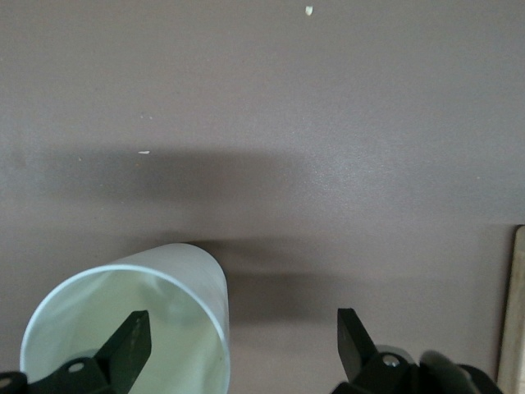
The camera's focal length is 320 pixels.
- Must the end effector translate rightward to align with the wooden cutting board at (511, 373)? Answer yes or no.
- Yes
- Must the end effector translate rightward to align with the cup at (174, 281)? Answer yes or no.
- No
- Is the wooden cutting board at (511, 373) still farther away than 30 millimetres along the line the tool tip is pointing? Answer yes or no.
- No
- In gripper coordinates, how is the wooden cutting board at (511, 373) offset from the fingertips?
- 159 millimetres right, 48 millimetres down, 18 millimetres forward
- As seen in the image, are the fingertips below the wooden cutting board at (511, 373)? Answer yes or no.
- No
